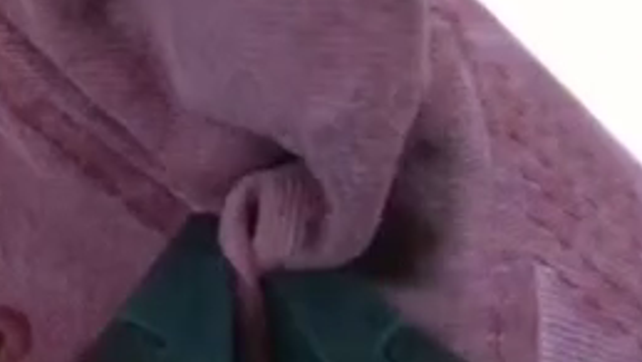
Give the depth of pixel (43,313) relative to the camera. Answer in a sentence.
Its depth is about 0.107 m.
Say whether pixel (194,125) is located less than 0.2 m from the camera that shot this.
yes
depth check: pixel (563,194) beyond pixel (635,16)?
no
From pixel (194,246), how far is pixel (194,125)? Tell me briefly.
approx 0.019 m
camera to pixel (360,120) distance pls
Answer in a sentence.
I'd estimate 0.101 m.
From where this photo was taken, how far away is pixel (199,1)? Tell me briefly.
About 0.099 m.
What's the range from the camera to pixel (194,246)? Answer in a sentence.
I'd say 0.097 m.
